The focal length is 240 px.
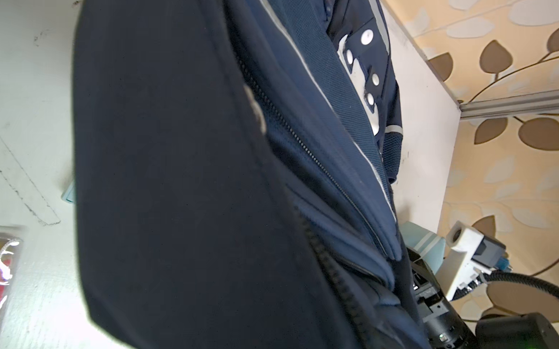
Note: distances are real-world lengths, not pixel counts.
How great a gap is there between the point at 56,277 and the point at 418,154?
632mm

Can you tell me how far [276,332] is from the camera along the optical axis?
6.3cm

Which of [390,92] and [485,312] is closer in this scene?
[390,92]

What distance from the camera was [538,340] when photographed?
0.235 m

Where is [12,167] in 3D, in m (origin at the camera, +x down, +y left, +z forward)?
(-0.005, 0.205, 0.181)

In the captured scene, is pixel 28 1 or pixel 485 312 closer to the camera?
pixel 28 1

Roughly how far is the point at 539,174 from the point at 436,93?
0.986 ft

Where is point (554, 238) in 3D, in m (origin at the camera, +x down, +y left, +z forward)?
(0.132, -0.602, 0.532)

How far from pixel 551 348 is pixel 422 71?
0.489 metres

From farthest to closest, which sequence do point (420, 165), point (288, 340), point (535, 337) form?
point (420, 165) → point (535, 337) → point (288, 340)

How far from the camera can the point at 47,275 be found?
0.629 feet

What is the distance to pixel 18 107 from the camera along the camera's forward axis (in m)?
0.183

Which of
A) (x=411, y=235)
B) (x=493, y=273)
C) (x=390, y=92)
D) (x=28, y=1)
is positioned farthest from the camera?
(x=411, y=235)

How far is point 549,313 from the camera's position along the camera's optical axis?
50.4cm

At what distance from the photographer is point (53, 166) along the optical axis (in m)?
0.194

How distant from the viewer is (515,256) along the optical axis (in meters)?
0.567

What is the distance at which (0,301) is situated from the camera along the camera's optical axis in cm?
17.7

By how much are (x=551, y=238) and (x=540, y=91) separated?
323mm

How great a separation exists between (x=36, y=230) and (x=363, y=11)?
417mm

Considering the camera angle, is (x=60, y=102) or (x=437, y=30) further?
(x=437, y=30)

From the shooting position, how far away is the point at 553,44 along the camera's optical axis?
1.560 ft

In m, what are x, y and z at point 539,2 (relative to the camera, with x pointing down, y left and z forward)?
(-0.263, -0.426, 0.414)

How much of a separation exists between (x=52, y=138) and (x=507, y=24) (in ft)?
2.298
